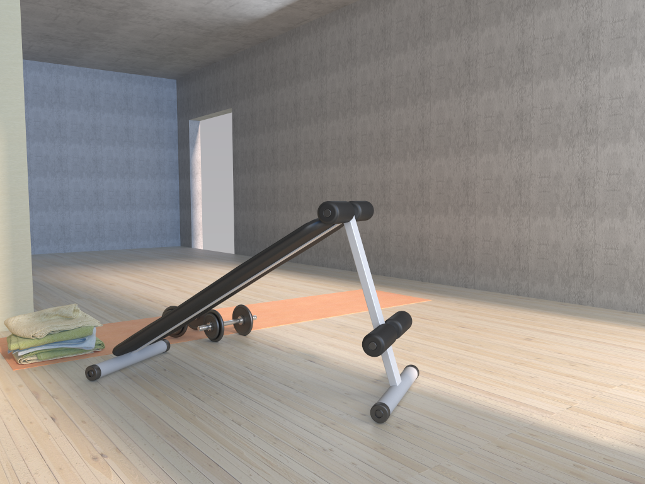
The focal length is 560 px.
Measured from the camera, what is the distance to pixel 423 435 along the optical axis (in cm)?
178

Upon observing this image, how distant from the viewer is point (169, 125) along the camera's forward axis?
9.24 meters

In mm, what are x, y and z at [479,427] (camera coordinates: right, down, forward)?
(517, 612, 1843)

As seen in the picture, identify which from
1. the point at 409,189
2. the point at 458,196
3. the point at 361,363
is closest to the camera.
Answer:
the point at 361,363

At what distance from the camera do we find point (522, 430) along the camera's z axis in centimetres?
182

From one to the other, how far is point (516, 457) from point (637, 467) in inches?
12.8

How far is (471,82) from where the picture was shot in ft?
15.1

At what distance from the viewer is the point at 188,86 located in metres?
8.90

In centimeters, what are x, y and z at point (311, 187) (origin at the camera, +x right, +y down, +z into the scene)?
(-13, -63, 644)

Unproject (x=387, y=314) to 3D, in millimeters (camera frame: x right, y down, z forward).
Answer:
(428, 478, 3671)

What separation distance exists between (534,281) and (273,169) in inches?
150

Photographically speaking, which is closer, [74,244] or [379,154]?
[379,154]

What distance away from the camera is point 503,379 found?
7.67ft

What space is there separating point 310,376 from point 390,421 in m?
0.57

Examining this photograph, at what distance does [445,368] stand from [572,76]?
8.41 ft

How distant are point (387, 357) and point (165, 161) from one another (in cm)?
790

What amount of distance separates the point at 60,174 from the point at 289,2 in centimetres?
461

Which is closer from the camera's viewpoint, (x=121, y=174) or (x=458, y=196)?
(x=458, y=196)

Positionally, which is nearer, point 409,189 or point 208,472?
point 208,472

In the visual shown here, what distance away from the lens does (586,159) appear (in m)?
3.89

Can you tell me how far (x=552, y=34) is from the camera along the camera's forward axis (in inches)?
159

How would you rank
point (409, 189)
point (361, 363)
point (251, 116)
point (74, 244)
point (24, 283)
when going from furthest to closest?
point (74, 244)
point (251, 116)
point (409, 189)
point (24, 283)
point (361, 363)

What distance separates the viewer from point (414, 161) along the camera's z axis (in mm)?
5160
